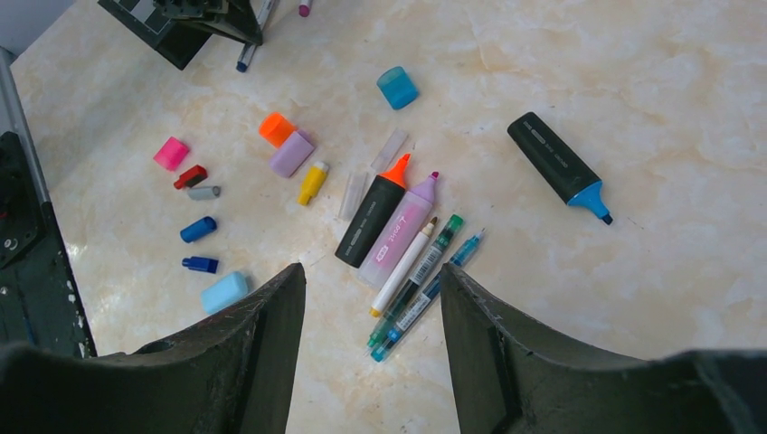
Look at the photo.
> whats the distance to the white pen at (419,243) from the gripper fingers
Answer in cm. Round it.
15
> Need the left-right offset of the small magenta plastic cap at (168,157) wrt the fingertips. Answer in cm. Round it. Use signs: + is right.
-22
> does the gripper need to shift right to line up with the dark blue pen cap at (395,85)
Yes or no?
yes
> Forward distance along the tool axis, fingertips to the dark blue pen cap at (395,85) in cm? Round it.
22
